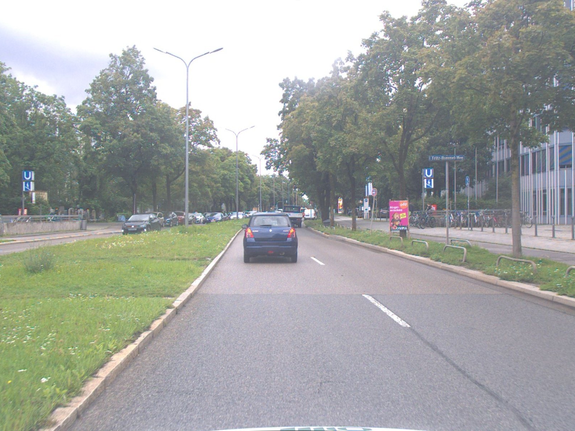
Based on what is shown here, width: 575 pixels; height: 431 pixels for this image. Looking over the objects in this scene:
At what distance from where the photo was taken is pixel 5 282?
1153cm

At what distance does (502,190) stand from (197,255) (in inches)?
1844

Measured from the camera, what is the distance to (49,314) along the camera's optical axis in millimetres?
7241

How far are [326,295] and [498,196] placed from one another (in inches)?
2079

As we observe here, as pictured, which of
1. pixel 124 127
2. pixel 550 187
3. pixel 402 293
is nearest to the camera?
pixel 402 293

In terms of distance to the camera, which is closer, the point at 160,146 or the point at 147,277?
the point at 147,277

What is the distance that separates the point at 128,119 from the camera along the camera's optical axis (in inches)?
2419

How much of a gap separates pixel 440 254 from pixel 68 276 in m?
10.7

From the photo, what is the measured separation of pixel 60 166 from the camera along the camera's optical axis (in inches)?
2465

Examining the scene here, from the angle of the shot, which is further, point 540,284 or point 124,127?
point 124,127

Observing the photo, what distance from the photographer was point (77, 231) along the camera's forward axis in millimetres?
45736

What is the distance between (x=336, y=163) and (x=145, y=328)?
91.3 feet

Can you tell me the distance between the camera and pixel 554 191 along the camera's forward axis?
49.7 meters

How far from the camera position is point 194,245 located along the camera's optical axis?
2236 cm

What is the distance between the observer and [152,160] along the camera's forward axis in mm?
60503

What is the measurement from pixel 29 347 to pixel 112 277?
6.89 m

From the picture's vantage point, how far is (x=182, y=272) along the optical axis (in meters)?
12.8

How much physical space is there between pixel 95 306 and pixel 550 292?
26.1 ft

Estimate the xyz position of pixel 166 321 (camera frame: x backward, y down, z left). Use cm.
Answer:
(-765, 133, 158)

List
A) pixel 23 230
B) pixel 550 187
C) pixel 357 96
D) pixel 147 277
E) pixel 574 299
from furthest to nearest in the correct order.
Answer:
pixel 550 187
pixel 23 230
pixel 357 96
pixel 147 277
pixel 574 299

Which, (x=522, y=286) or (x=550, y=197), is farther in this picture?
(x=550, y=197)

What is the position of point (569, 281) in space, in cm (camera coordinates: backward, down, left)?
(-1049, 115, -513)

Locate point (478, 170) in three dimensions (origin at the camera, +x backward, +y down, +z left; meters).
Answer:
(-59.76, -4.42, -19.76)
